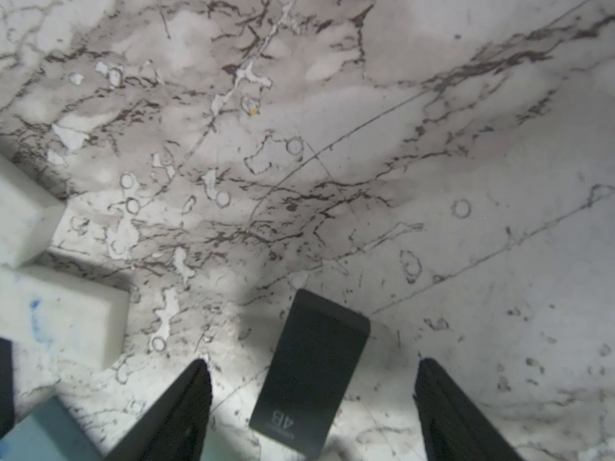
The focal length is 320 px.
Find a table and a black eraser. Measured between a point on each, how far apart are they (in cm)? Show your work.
Table: at (561, 171), depth ~ 9.2 cm
Black eraser: at (308, 373), depth ~ 10.0 cm
Difference across the image ~ 9.4 cm
Depth difference = 10.0 - 9.2 = 0.8 cm
Total distance = sqrt(difference across the image**2 + depth difference**2) = sqrt(9.4**2 + 0.8**2) = 9.4 cm
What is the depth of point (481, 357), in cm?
10.1
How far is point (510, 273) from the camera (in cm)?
9.7
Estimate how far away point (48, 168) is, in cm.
11.4
